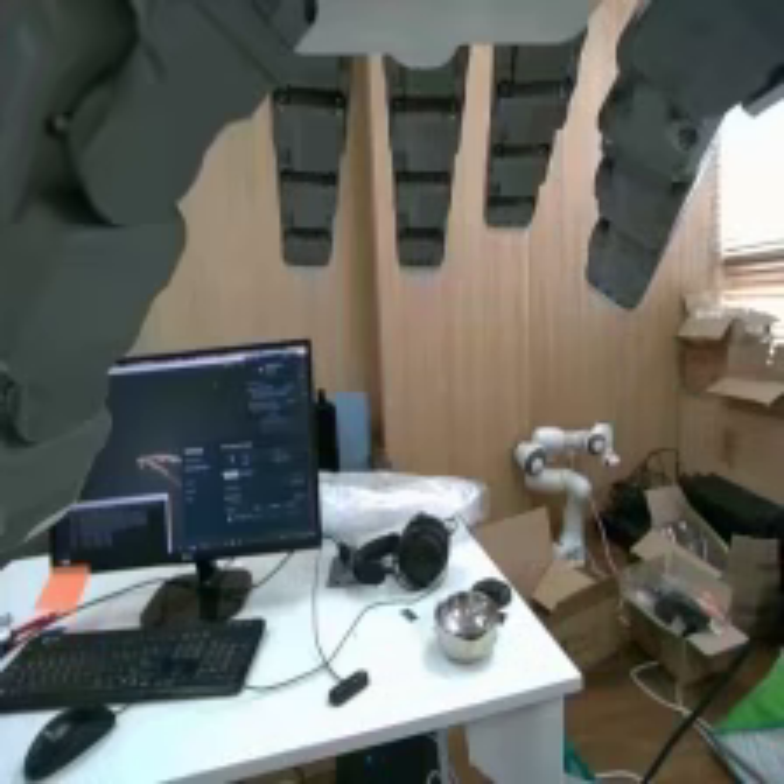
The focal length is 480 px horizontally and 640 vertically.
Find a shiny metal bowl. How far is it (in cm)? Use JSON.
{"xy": [470, 621], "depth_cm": 79.7}
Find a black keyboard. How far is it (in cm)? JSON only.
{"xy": [211, 659], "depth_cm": 80.7}
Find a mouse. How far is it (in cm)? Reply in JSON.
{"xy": [75, 729], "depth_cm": 67.1}
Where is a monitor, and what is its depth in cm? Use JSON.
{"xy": [208, 456], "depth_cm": 97.1}
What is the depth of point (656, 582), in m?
1.950
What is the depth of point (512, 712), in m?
0.729
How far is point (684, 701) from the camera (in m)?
1.722
